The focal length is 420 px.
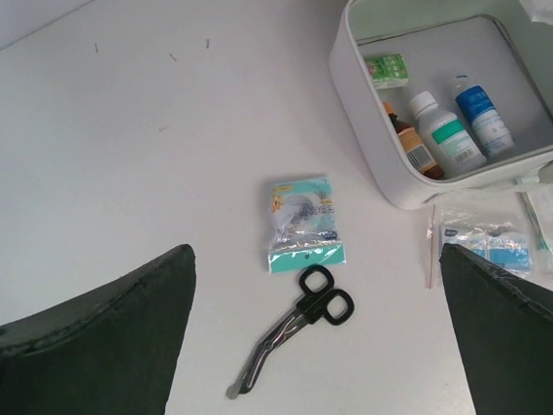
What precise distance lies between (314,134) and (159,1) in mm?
241

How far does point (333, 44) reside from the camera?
460mm

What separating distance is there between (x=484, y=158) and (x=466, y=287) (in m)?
0.344

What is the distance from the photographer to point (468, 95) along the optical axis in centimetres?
44.5

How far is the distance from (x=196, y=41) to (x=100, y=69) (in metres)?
0.108

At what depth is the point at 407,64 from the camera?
0.485m

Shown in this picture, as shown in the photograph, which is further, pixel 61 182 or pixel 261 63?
pixel 261 63

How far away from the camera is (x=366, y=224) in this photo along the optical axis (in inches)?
17.17

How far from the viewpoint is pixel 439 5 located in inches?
18.49

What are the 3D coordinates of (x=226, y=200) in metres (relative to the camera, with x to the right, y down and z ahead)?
(-0.049, -0.007, 0.437)

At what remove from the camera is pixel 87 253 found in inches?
16.42

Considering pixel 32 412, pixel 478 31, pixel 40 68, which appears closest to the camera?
pixel 32 412

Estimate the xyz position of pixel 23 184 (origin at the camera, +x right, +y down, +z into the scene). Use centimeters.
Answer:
(-24.3, -2.3, 43.3)

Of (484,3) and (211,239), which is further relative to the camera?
(484,3)

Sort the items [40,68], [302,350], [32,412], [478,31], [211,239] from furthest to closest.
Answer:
[478,31] → [40,68] → [211,239] → [302,350] → [32,412]

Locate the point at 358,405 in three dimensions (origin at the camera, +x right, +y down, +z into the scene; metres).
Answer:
(0.077, 0.186, 0.386)

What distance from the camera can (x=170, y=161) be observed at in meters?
0.447

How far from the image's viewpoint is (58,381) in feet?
0.254

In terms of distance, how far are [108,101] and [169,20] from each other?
12.1 centimetres

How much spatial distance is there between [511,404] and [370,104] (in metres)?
0.341

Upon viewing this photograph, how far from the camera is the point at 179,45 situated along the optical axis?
0.486 metres

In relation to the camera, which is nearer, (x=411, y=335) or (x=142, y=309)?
(x=142, y=309)

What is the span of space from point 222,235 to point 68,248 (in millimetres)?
142
